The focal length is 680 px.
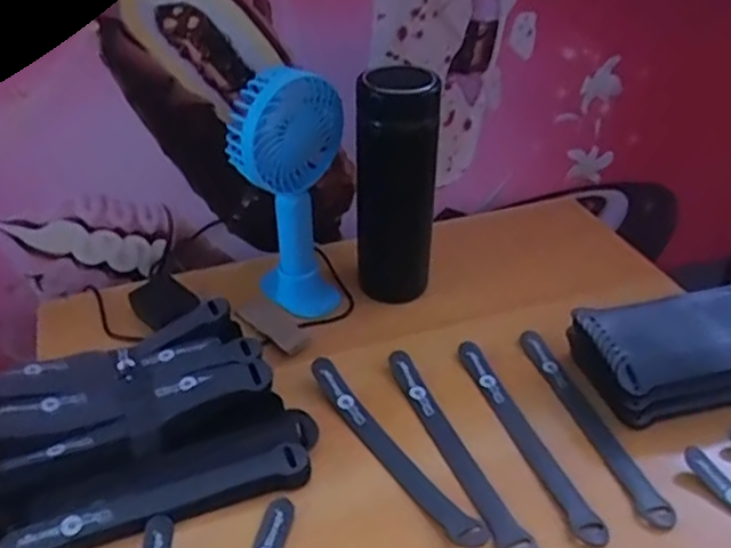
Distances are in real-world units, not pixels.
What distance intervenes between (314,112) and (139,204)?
219 millimetres

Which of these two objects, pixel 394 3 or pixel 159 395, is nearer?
pixel 159 395

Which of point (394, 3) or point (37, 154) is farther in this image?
point (394, 3)

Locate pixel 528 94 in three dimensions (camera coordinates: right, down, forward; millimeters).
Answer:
(210, -232, 878)

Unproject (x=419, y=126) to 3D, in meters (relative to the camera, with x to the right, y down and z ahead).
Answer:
(0.048, -0.131, 0.603)

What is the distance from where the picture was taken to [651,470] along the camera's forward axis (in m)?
0.530

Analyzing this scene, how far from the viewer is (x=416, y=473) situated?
50.0cm

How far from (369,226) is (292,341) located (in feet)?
0.437

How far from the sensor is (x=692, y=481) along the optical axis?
50.8cm

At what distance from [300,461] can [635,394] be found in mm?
261

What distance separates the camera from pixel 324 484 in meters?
0.494

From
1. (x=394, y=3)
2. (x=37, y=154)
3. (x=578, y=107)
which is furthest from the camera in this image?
(x=578, y=107)

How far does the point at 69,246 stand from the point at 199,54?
0.241 m

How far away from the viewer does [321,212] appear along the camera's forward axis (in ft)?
2.718

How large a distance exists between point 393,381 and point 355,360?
42 millimetres

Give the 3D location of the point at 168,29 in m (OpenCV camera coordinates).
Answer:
(-0.189, -0.234, 0.651)

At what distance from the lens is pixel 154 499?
0.470 m

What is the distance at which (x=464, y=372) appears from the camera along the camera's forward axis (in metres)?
0.595

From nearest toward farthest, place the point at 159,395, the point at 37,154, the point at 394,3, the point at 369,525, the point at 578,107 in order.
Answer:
the point at 369,525, the point at 159,395, the point at 37,154, the point at 394,3, the point at 578,107

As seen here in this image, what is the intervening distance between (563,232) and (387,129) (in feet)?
0.870

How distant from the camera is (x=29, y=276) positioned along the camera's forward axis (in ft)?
2.349

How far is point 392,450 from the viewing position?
20.36 inches

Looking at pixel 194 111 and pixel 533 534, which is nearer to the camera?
pixel 533 534
